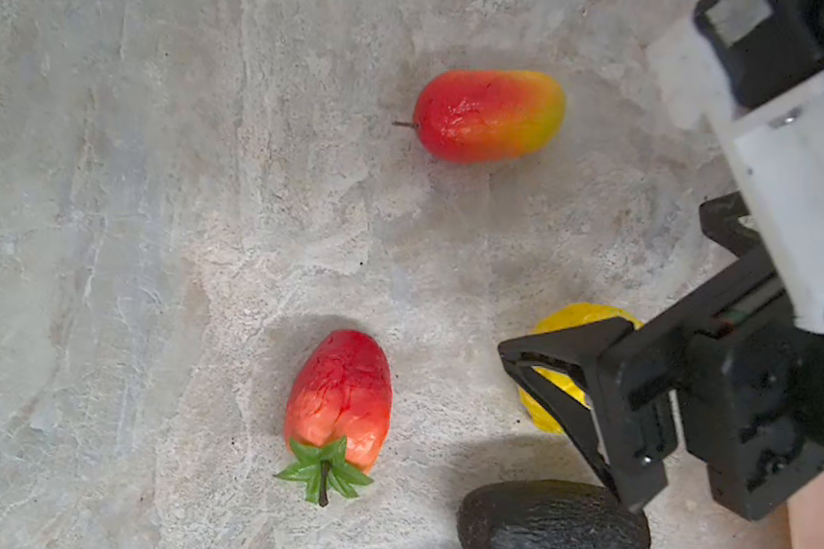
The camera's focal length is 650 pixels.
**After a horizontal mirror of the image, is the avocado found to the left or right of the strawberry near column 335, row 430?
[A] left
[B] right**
A

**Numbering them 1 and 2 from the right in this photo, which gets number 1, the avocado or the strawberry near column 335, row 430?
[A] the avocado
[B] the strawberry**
A

